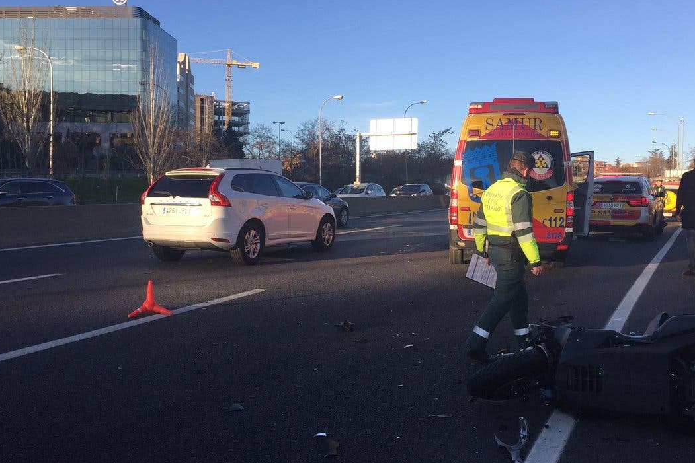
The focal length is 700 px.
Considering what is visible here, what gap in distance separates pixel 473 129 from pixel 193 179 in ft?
15.4

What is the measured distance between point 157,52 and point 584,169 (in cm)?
3571

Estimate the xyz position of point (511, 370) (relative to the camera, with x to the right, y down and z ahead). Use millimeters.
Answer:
(1091, 923, 4632)

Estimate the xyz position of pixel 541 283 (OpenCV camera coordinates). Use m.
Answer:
(2.85, 0.76, 10.18)

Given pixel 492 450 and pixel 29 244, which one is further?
pixel 29 244

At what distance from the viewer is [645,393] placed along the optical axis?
4.20 m

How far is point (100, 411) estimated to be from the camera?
15.6 ft

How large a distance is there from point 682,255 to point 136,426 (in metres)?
12.8

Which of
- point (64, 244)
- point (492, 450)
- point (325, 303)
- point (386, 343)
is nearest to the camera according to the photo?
point (492, 450)

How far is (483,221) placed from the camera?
20.7 feet

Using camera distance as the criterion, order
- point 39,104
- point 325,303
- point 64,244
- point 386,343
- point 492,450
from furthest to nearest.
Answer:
point 39,104, point 64,244, point 325,303, point 386,343, point 492,450

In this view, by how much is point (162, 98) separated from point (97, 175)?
17.4 meters

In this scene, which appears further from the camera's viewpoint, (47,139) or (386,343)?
(47,139)

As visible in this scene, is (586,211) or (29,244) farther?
(29,244)

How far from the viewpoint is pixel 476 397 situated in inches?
190

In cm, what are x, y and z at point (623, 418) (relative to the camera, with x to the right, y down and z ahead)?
(181, 122, 454)

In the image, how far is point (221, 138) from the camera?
2587 inches

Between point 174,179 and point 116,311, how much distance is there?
171 inches

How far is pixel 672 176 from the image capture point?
49598 millimetres

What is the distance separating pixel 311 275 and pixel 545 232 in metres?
3.73

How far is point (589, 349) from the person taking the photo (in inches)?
175

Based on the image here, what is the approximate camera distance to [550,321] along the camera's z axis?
208 inches

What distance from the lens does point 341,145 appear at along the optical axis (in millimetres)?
69980
